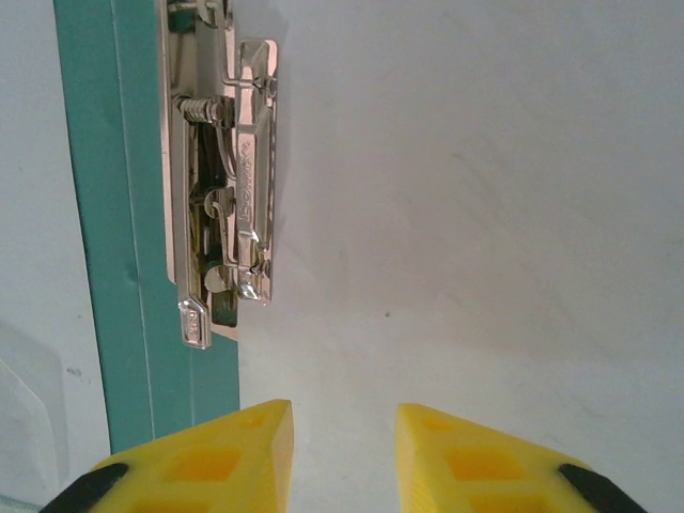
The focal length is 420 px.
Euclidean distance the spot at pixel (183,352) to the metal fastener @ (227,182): 6.2 cm
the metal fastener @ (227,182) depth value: 12.0 cm
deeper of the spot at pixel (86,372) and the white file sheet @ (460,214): the spot at pixel (86,372)
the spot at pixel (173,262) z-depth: 13.1 cm
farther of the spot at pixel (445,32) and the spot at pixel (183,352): the spot at pixel (183,352)
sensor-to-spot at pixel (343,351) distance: 12.5 cm
